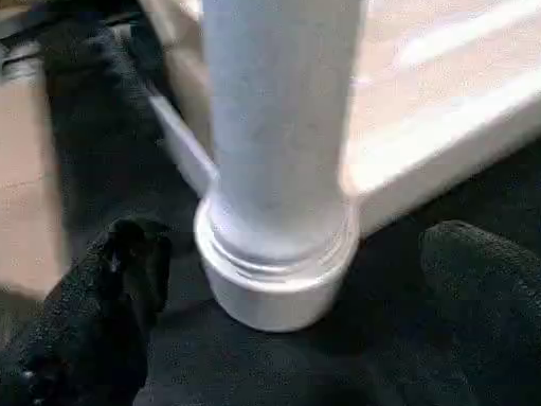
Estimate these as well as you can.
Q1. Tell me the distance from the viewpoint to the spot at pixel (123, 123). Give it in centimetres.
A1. 23.5

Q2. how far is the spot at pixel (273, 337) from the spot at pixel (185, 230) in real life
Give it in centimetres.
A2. 6.4

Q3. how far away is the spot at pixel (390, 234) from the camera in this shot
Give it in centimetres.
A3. 19.0

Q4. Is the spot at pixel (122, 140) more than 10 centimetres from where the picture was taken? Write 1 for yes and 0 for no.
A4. 1

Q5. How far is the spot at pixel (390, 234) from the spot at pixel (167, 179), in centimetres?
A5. 11.1

